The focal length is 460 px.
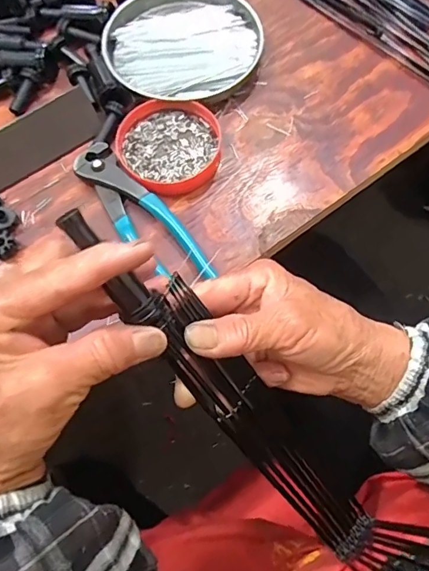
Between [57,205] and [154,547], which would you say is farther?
[154,547]

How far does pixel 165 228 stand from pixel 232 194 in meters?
0.058

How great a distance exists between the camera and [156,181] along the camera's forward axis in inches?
14.00

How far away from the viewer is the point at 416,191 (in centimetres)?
115.1

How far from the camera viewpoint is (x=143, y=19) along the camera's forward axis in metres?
0.431

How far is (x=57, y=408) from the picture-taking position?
207mm

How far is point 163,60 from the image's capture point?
0.401m

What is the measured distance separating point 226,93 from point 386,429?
29.3 centimetres

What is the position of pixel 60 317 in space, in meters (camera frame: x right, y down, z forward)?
(-0.081, 0.017, 0.250)

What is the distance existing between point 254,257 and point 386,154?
0.464 feet

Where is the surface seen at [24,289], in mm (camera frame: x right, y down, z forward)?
(-82, 2, 205)

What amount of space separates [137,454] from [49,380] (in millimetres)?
468

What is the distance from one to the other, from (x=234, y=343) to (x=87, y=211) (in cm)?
18.2

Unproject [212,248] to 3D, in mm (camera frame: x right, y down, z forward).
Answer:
(-1, -27, 340)

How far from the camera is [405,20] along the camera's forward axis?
410 mm

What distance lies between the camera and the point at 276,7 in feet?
1.401

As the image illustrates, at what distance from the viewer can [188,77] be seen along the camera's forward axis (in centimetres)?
38.9

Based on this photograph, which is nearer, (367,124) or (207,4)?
(367,124)

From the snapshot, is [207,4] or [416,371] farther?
[207,4]

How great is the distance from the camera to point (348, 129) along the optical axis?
0.372m

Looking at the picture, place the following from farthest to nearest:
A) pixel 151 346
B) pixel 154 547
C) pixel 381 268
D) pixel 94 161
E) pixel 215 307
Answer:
1. pixel 381 268
2. pixel 154 547
3. pixel 94 161
4. pixel 215 307
5. pixel 151 346

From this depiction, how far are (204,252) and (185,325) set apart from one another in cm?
9.9

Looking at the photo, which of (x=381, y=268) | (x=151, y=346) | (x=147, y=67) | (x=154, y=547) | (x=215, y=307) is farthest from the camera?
(x=381, y=268)
